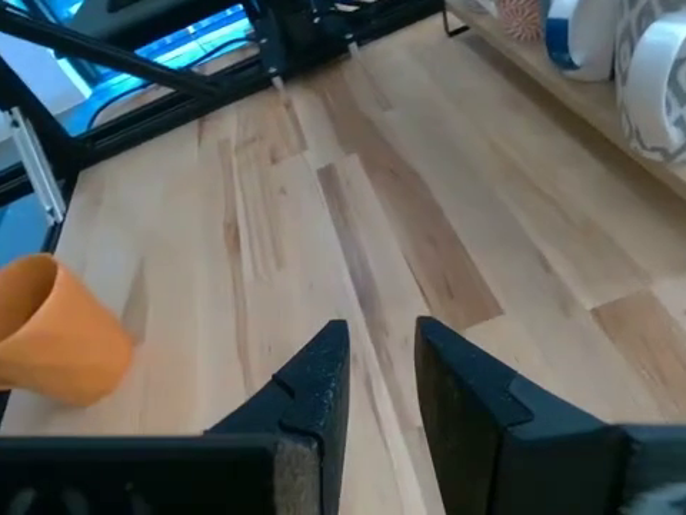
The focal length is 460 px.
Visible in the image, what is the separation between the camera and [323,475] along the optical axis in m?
0.064

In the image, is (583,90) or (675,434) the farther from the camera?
(583,90)

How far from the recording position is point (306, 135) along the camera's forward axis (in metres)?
0.516

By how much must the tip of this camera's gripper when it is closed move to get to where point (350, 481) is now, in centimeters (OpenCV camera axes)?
(-0.5, 10.9, 15.4)

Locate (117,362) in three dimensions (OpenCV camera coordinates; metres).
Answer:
(-0.178, 0.083, 0.363)

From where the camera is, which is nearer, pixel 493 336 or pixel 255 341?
pixel 493 336

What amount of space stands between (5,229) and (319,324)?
0.510 m

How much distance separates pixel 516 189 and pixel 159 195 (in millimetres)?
388

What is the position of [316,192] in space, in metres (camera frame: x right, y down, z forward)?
(-0.025, -0.062, 0.444)

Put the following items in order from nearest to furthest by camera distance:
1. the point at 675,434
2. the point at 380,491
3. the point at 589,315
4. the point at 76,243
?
the point at 675,434 < the point at 380,491 < the point at 589,315 < the point at 76,243

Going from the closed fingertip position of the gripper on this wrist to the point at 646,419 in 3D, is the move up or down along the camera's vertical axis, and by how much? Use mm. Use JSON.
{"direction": "down", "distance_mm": 64}

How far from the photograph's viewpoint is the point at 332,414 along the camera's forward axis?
7.1 cm

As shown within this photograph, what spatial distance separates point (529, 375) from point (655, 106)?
0.157m

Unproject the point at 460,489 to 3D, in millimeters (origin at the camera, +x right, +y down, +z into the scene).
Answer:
(19, 38, 76)

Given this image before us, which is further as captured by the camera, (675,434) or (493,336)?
(493,336)

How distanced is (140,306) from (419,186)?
10.71 inches

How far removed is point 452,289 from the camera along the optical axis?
1.066ft

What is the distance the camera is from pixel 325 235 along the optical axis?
0.402 meters

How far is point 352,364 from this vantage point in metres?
0.311

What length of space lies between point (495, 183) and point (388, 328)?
0.504ft

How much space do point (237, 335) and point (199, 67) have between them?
0.521 meters

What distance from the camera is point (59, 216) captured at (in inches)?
22.51

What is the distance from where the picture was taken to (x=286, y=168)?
1.596 feet

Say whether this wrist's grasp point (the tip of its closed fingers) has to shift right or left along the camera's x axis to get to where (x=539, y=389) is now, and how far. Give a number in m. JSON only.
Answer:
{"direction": "right", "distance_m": 0.021}

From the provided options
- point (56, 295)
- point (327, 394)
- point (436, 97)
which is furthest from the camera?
point (436, 97)

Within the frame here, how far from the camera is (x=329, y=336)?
0.095 metres

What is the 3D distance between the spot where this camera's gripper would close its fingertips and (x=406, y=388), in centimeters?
19.3
